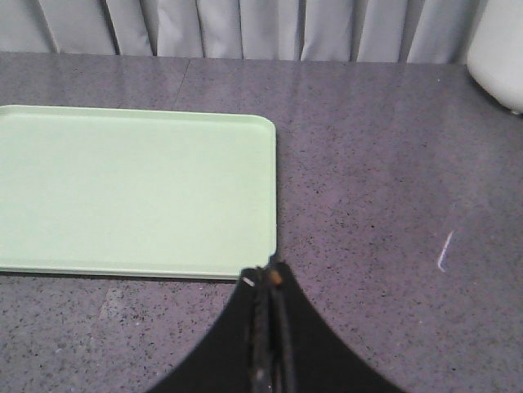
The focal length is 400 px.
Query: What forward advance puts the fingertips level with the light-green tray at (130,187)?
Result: Approx. 11.6 inches.
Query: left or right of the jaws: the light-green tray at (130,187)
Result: My answer: left.
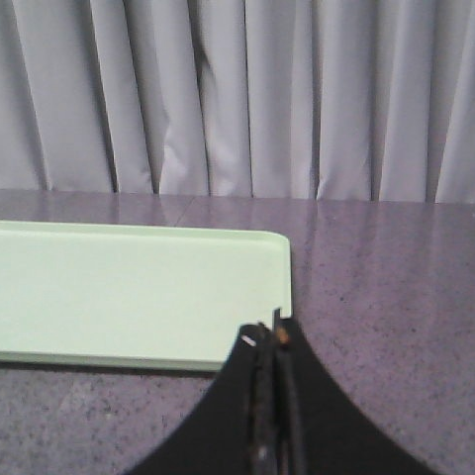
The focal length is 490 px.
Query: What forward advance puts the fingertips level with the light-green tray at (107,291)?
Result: Approx. 10.8 inches.
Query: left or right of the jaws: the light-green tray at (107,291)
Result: My answer: left.
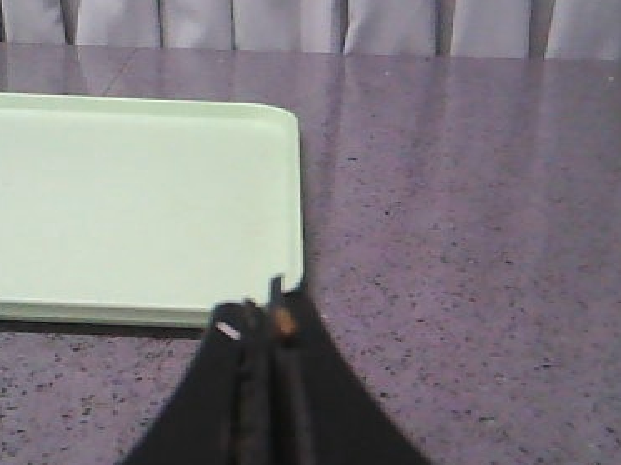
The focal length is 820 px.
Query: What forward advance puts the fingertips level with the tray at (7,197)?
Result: Approx. 11.1 inches.
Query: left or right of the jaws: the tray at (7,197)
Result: My answer: left.
